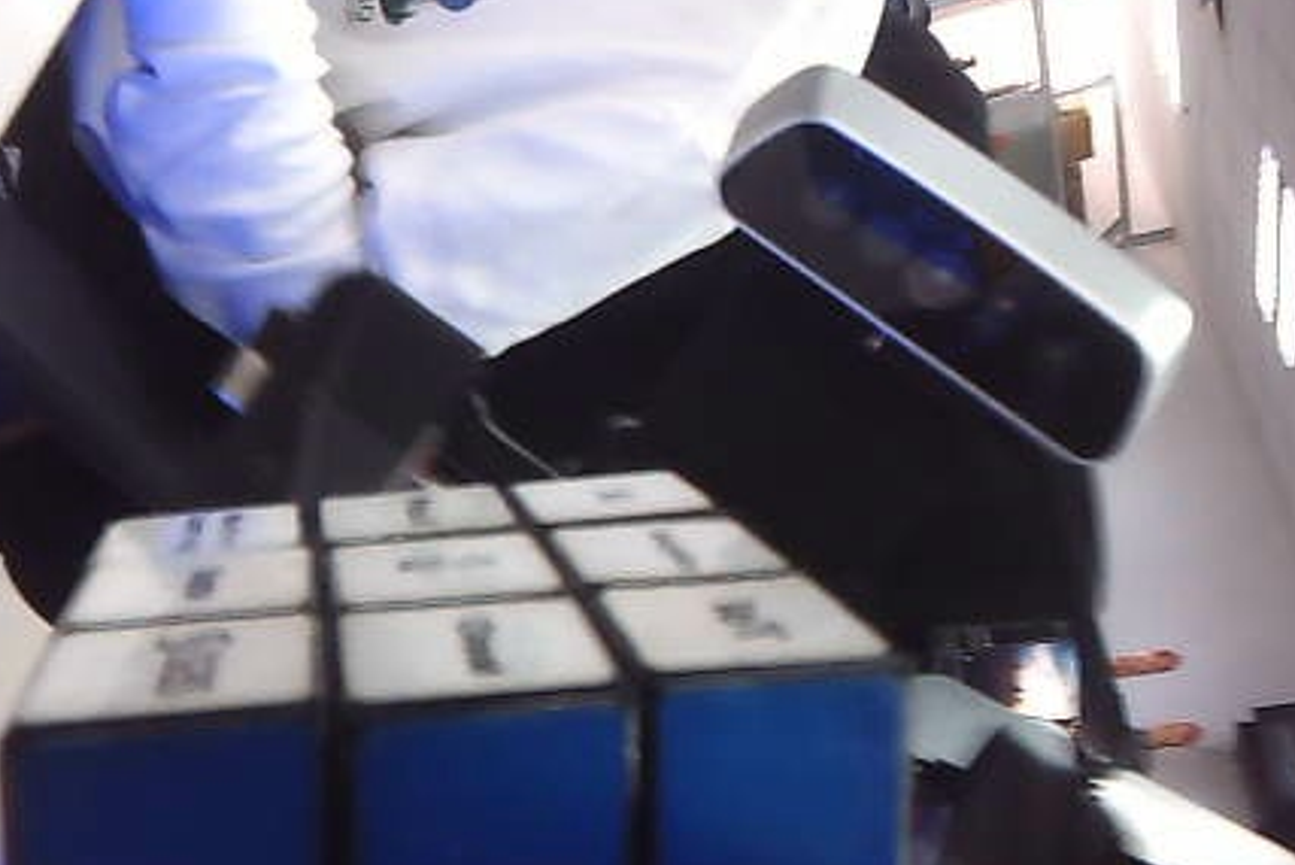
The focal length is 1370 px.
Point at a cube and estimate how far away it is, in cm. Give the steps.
Pixel: (162, 748)
Edges: (7, 825), (322, 810)
Size in the image = sqrt((322 - 7)**2 + (825 - 810)**2) = 315 px
Physical size ~ 1.8 cm
Depth = focal length * physical size / size in the image = 1370 * 1.8 / 315 = 7.8 cm
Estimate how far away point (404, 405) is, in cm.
22.2
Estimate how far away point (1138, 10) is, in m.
4.869
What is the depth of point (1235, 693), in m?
4.678
